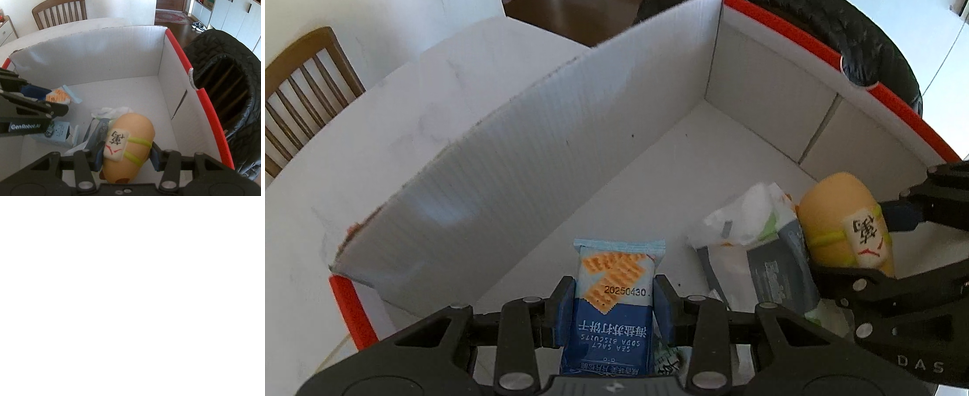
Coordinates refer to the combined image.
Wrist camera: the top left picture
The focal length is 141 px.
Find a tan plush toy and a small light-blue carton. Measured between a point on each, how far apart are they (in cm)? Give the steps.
Tan plush toy: at (133, 131), depth: about 11.6 cm
Small light-blue carton: at (61, 134), depth: about 17.9 cm
Offset across the image: about 9.8 cm
Depth offset = 17.9 - 11.6 = 6.3 cm
Straight-line distance = sqrt(offset across the image^2 + depth offset^2) = sqrt(9.8^2 + 6.3^2) = 11.7 cm
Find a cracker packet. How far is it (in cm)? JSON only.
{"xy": [61, 95], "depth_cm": 18.9}
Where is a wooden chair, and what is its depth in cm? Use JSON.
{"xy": [58, 0], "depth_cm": 71.8}
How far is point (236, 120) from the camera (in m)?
0.287
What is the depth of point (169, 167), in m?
0.072
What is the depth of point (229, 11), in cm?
116.0
